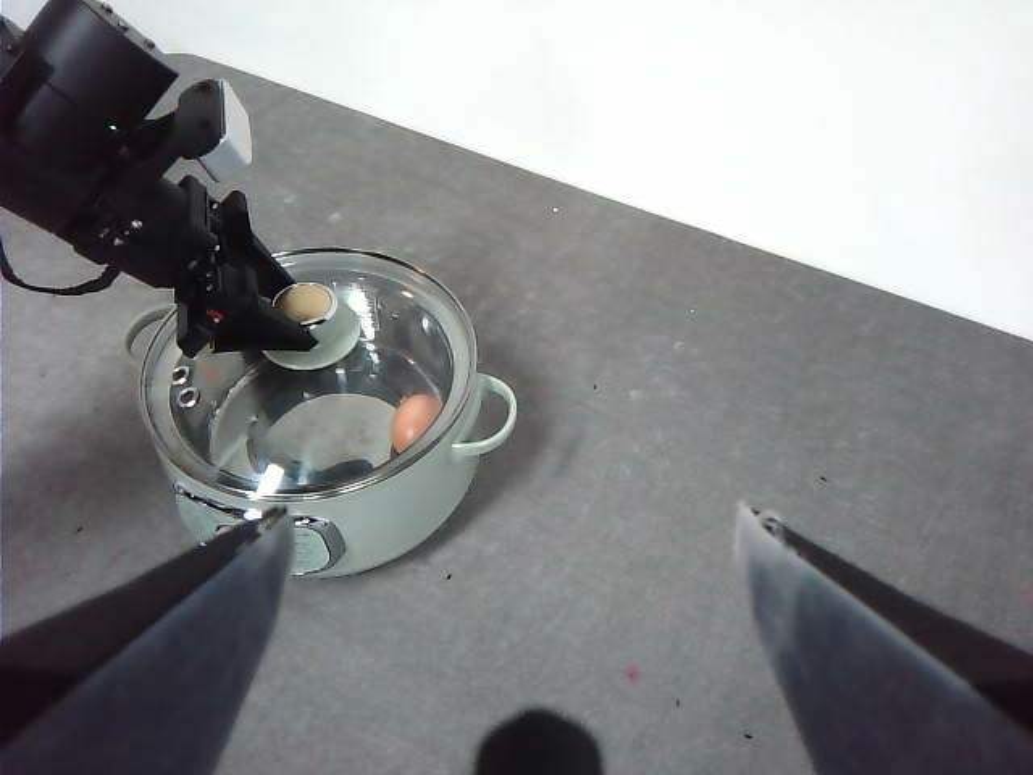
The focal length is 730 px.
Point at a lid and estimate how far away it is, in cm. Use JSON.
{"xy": [252, 427], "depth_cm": 61.1}
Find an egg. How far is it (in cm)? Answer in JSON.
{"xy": [417, 412], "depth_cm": 58.1}
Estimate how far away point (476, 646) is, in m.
0.55
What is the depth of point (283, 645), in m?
0.54
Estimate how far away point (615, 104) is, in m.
0.81
